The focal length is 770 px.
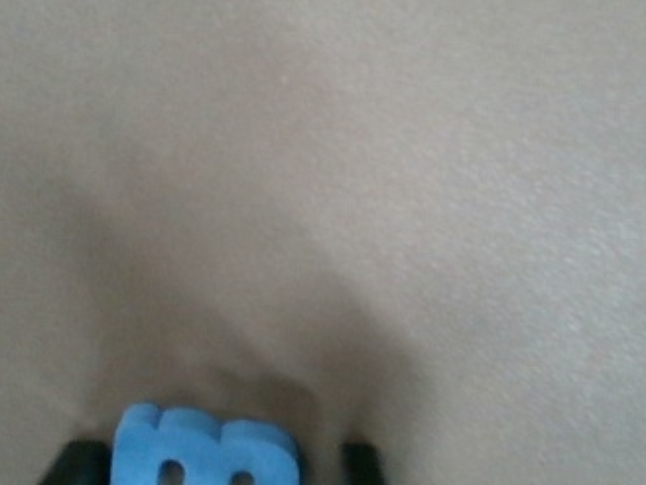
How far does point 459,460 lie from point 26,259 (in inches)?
3.65

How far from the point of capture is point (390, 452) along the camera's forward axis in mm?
153

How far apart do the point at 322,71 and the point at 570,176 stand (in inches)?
1.93

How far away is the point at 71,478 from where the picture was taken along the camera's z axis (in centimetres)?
13.9

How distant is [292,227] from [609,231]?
2.30 inches

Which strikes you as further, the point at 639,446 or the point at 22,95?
the point at 639,446

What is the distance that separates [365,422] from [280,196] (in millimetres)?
48

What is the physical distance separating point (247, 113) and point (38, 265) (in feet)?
0.160

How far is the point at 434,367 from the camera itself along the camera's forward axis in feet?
0.490

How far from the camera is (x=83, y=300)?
0.142m

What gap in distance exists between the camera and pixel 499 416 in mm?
152

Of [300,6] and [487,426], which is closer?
[300,6]

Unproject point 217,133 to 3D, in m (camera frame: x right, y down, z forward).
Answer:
(-0.019, -0.020, 0.137)

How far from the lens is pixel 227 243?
141 millimetres

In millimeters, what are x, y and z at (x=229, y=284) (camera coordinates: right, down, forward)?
(-18, 8, 143)

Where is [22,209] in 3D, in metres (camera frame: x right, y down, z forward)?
(-0.056, -0.006, 0.138)

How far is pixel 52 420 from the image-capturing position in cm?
14.8

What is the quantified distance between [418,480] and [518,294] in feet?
0.139

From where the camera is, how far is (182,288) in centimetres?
14.3

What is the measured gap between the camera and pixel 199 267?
142 millimetres
